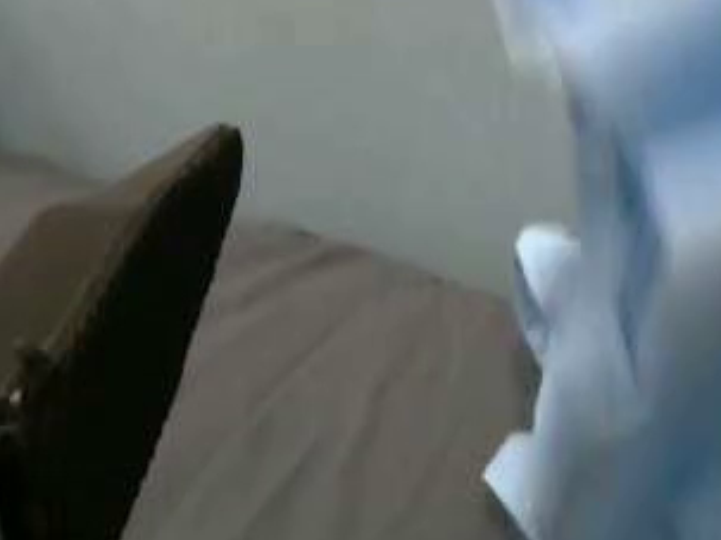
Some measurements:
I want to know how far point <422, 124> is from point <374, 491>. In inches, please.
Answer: 13.9 inches
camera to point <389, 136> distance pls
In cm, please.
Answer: 80.2 centimetres
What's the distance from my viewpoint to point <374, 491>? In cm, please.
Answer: 51.1 centimetres
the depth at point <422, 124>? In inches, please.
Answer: 30.8 inches
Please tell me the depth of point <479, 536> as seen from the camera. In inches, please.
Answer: 18.9 inches
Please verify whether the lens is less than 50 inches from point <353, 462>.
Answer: Yes
